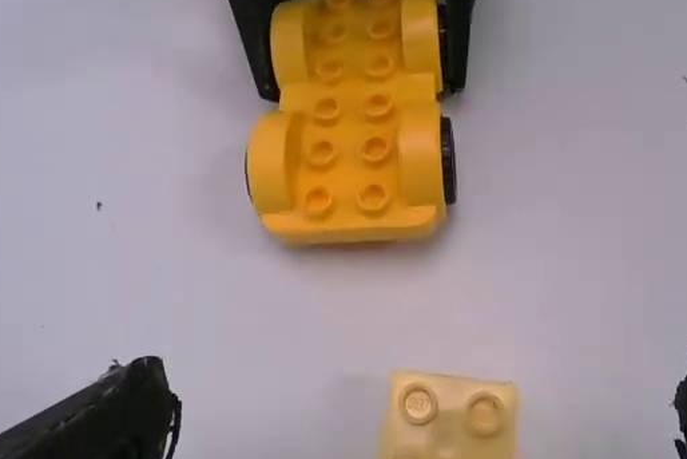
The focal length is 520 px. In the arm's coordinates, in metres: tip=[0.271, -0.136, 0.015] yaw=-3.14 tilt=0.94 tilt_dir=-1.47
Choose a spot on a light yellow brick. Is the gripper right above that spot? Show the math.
Light yellow brick: at (448, 443)
Going straight down, the gripper lands at: (441, 409)
Gap right in the image: about 0.001 m
Gap up in the image: about -0.008 m
Image right, in the arm's axes = (cos(yaw), sin(yaw)) = (cos(-3.14), sin(-3.14)) = (-1.000, -0.002)
Image up, in the arm's axes = (-sin(yaw), cos(yaw)) = (0.002, -1.000)
Move = gap right * image right + gap up * image up = 0.001 * (-1.000, -0.002) + (-0.008) * (0.002, -1.000) = (-0.001, 0.008) m
New position = tip + move = (0.271, -0.136) + (-0.001, 0.008) = (0.270, -0.128) m
Distance to move = sqrt((-0.001)^2 + 0.008^2) = 0.008 m
Lined up (within 0.02 m)? 0.008 < 0.02, so yes
